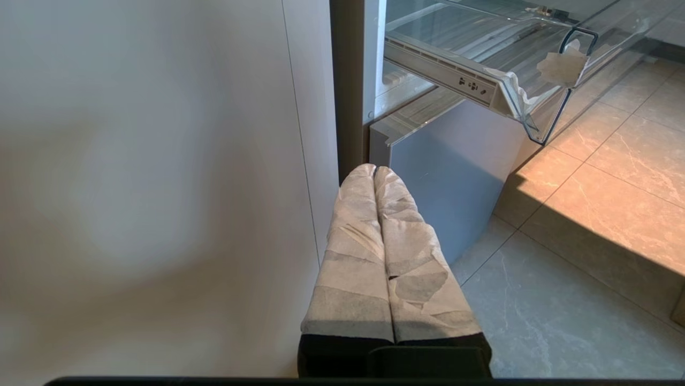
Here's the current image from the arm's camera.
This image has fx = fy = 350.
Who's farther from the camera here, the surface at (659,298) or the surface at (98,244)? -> the surface at (659,298)
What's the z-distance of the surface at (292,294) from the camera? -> approximately 73.7 centimetres
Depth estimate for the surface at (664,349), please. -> approximately 105.8 centimetres
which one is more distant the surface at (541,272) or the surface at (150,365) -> the surface at (541,272)
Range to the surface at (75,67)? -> approximately 27.8 centimetres
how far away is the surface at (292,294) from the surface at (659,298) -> approximately 125.4 centimetres
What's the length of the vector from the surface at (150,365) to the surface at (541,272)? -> approximately 122.7 centimetres
